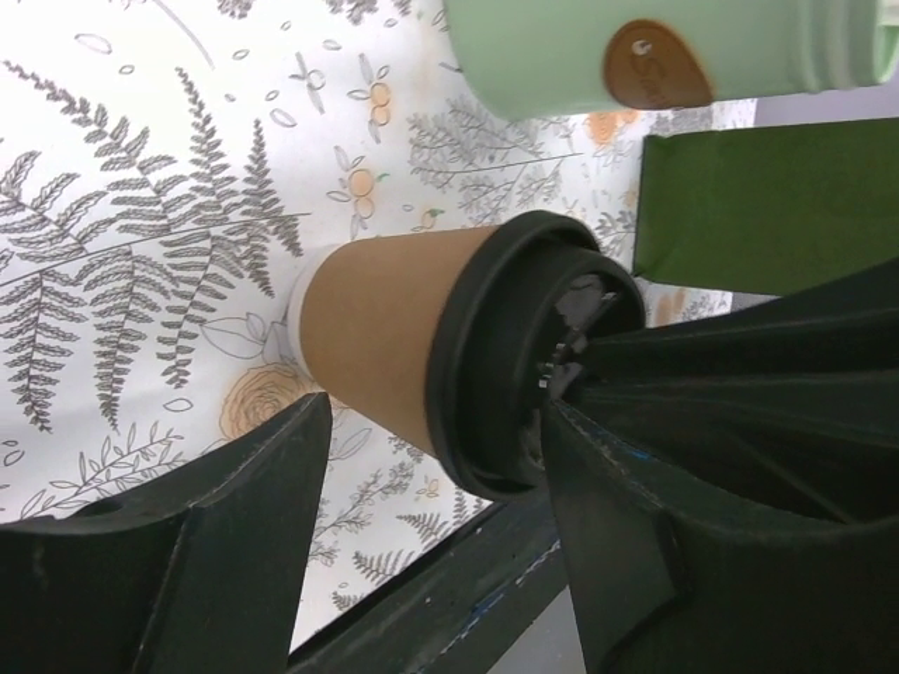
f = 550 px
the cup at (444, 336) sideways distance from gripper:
right 3 mm
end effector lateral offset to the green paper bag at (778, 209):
right 225 mm
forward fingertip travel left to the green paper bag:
217 mm
